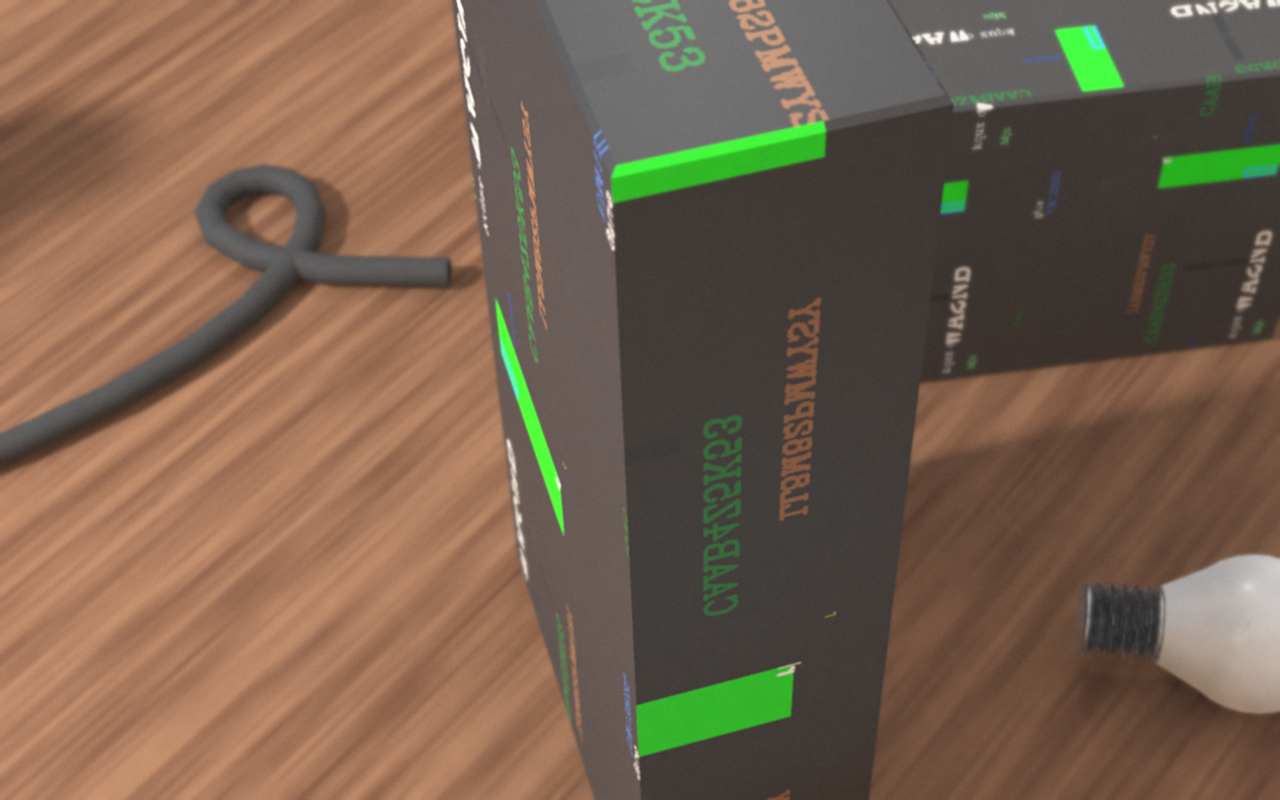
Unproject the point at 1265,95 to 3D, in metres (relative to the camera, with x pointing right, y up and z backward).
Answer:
(0.117, 0.057, -0.369)

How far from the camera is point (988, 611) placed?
0.378 meters

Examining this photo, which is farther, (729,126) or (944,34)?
(944,34)

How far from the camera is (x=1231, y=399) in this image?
1.351 ft

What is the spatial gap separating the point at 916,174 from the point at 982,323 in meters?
0.201

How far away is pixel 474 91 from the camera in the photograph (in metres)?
0.286

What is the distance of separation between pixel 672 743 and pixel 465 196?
8.23 inches

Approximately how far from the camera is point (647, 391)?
0.222 m

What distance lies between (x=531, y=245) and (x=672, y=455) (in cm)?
4.7

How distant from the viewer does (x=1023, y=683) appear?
0.367m

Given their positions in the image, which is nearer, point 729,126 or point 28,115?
point 729,126

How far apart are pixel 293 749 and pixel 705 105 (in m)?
0.198

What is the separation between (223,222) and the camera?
0.446 meters

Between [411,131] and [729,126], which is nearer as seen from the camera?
[729,126]

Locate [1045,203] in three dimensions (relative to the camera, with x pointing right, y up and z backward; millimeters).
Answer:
(78, 38, -382)

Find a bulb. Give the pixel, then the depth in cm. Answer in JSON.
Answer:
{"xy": [1197, 629], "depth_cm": 34.8}

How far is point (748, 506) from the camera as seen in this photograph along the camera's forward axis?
24.3 centimetres

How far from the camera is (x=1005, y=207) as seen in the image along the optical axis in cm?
38.1
